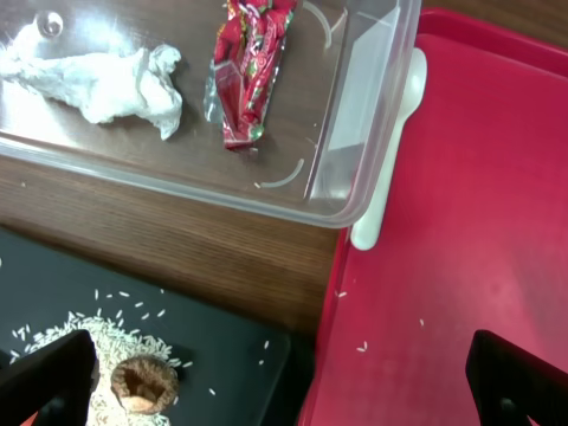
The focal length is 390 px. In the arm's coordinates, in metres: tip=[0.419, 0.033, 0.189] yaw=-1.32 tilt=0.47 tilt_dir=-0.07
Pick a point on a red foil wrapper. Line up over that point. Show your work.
Red foil wrapper: pixel (253, 30)
Spot straight below the gripper: (242, 256)
Offset right in the image ≈ 0.006 m
Offset up in the image ≈ 0.160 m
Image right, in the arm's axes = (cos(yaw), sin(yaw)) = (cos(-1.32), sin(-1.32)) = (0.248, -0.969)
Image up, in the arm's axes = (-sin(yaw), cos(yaw)) = (0.969, 0.248)
Move = offset right * image right + offset up * image up = 0.006 * (0.248, -0.969) + 0.160 * (0.969, 0.248) = (0.157, 0.034) m
Target = tip + move = (0.419, 0.033) + (0.157, 0.034) = (0.576, 0.067) m
Length of the move = sqrt(0.157^2 + 0.034^2) = 0.161 m
Lined up to begin with (within 0.02 m)? 0.161 >= 0.02, so no
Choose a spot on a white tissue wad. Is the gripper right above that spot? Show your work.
White tissue wad: pixel (114, 86)
Spot straight below the gripper: (242, 256)
Offset right in the image ≈ -0.083 m
Offset up in the image ≈ 0.111 m
Image right, in the arm's axes = (cos(yaw), sin(yaw)) = (cos(-1.32), sin(-1.32)) = (0.248, -0.969)
Image up, in the arm's axes = (-sin(yaw), cos(yaw)) = (0.969, 0.248)
Move = offset right * image right + offset up * image up = -0.083 * (0.248, -0.969) + 0.111 * (0.969, 0.248) = (0.087, 0.108) m
Target = tip + move = (0.419, 0.033) + (0.087, 0.108) = (0.506, 0.141) m
Length of the move = sqrt(0.087^2 + 0.108^2) = 0.139 m
Lined up (within 0.02 m)? 0.139 >= 0.02, so no
